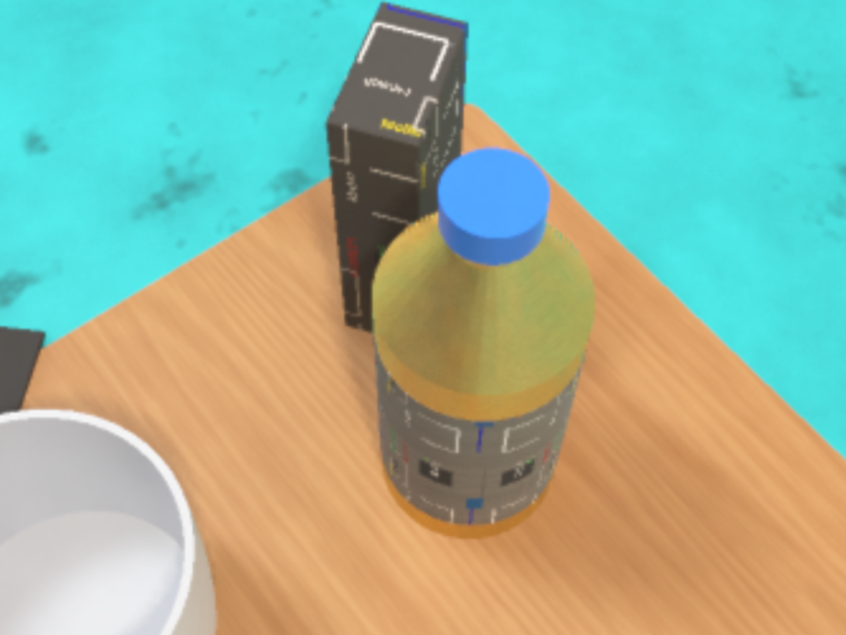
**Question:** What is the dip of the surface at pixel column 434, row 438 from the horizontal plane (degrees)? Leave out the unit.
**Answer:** 90

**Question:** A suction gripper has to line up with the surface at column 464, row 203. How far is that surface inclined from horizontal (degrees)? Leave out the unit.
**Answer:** 0

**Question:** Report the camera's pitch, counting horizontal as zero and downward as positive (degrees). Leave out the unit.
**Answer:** 60

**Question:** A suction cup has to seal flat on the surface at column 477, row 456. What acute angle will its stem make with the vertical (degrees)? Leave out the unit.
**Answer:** 90

